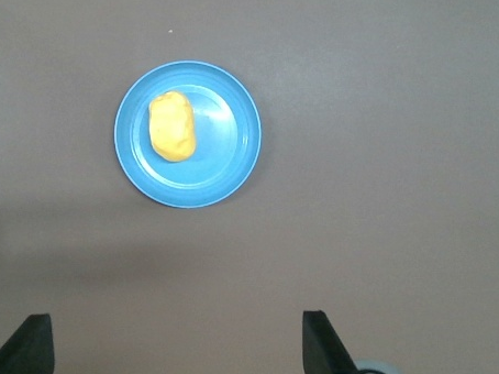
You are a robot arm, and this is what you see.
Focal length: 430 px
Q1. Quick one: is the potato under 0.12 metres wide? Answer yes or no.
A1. yes

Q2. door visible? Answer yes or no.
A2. no

